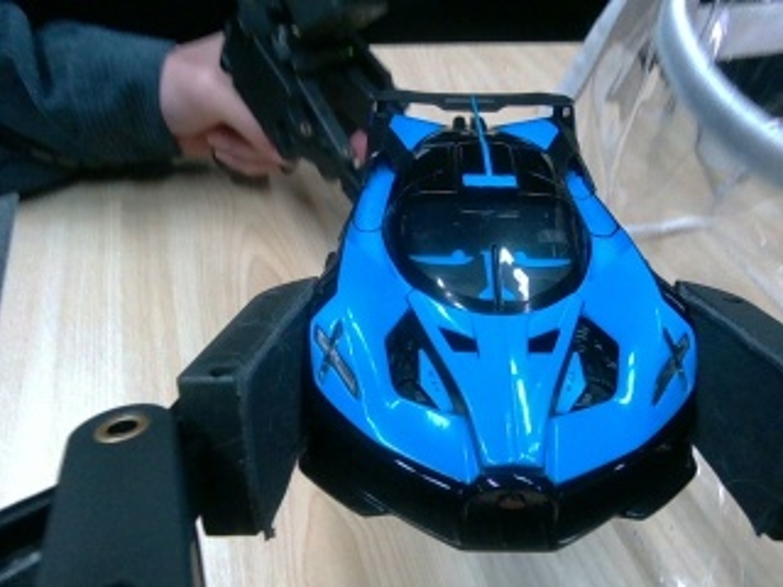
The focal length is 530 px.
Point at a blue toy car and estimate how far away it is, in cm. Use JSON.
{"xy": [502, 346], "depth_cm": 7.8}
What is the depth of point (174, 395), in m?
0.24
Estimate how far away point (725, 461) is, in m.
0.08
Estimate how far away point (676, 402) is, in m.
0.08
